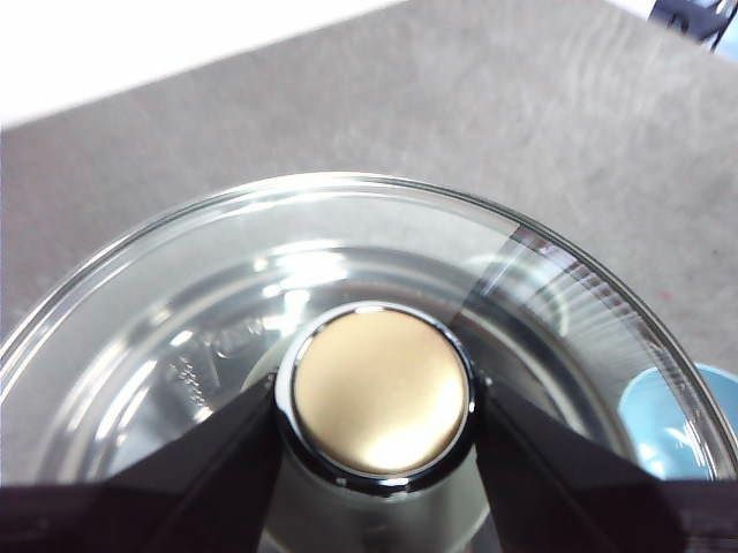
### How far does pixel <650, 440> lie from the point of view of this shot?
6.5 inches

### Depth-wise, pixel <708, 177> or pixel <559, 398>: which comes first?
pixel <559, 398>

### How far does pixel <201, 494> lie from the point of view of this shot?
3.1 inches

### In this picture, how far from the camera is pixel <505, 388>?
4.5 inches

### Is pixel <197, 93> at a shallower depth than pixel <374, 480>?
no

